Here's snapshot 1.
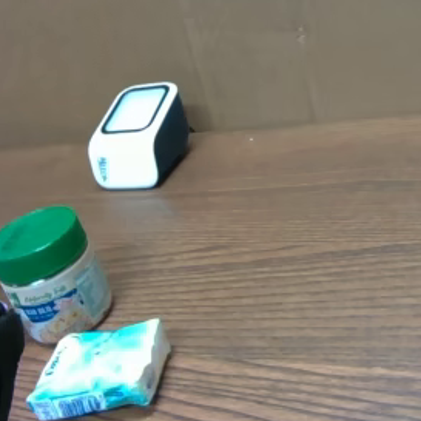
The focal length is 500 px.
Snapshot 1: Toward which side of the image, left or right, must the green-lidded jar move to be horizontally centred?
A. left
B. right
B
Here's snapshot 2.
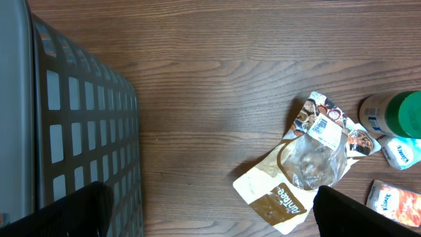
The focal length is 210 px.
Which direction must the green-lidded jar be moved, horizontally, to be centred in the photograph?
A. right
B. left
B
